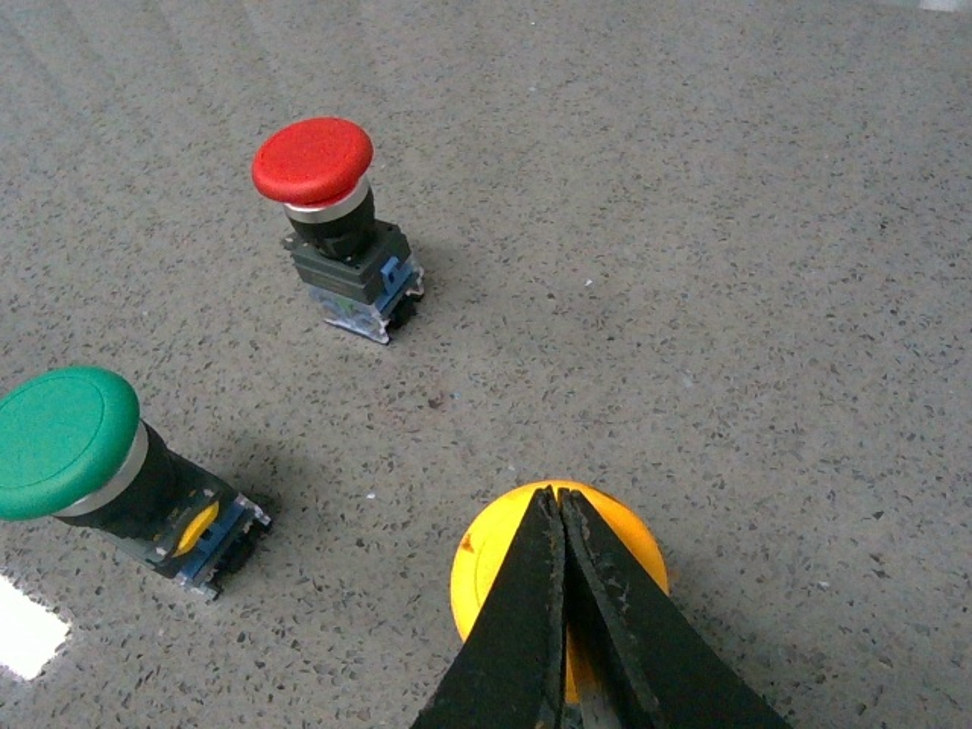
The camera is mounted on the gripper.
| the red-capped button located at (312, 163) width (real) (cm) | 3.6 |
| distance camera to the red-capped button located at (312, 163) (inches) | 7.2 |
